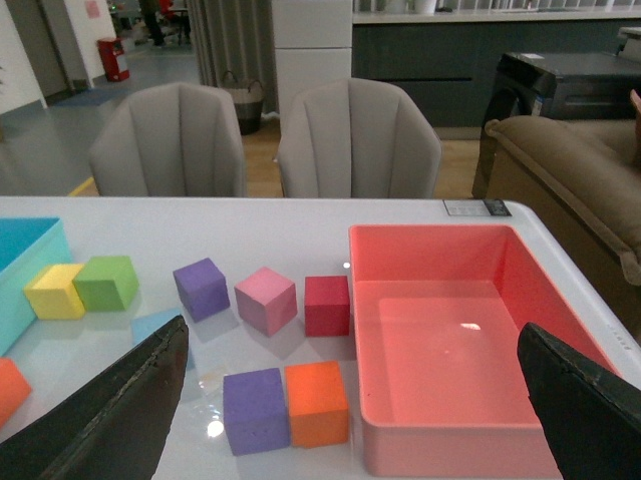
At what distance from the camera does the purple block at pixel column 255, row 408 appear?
0.39m

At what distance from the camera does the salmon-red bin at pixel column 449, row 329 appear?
0.56m

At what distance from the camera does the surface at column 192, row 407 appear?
0.47m

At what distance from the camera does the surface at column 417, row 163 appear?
1.06m

